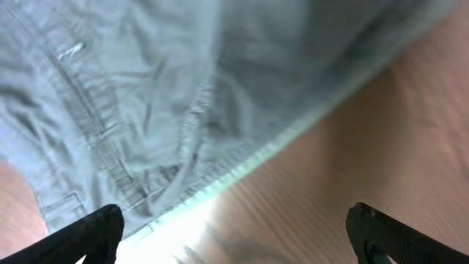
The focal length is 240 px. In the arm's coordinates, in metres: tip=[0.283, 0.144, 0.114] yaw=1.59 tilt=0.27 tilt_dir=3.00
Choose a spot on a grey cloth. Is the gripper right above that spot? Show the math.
Grey cloth: at (154, 86)
Where the gripper would land: (230, 145)
Error right in the image ≈ -0.062 m
Error up in the image ≈ 0.051 m
Image right, in the arm's axes = (cos(yaw), sin(yaw)) = (cos(1.59), sin(1.59)) = (-0.019, 1.000)
Image up, in the arm's axes = (-sin(yaw), cos(yaw)) = (-1.000, -0.019)
Move = error right · image right + error up · image up = -0.062 · (-0.019, 1.000) + 0.051 · (-1.000, -0.019) = (-0.050, -0.063) m
Target = tip + move = (0.283, 0.144) + (-0.050, -0.063) = (0.233, 0.081) m
Distance to move = √((-0.050)² + (-0.063)²) = 0.080 m
Lined up (within 0.02 m)? 0.080 ≥ 0.02, so no
